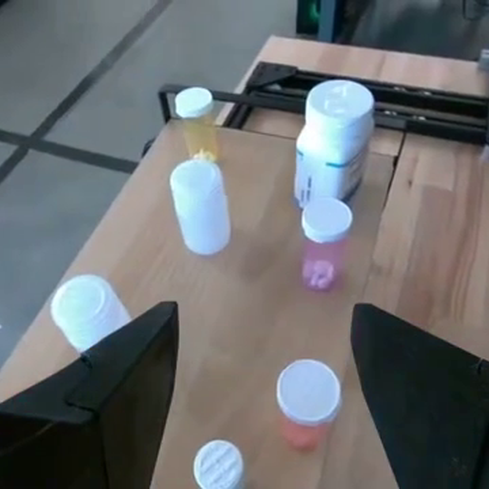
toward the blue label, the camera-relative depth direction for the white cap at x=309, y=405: farther
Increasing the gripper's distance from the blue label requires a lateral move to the left.
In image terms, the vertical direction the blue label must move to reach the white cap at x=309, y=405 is down.
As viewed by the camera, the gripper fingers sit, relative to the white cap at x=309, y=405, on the left.
